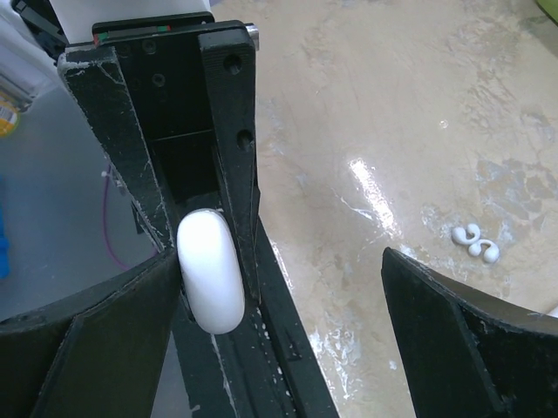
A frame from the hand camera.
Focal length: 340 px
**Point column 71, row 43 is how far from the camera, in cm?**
I'd estimate 13.8 cm.

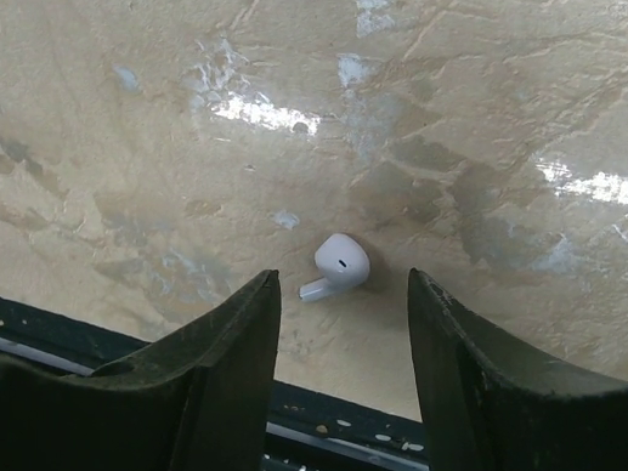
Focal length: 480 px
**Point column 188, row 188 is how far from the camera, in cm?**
I'd estimate 16.9 cm.

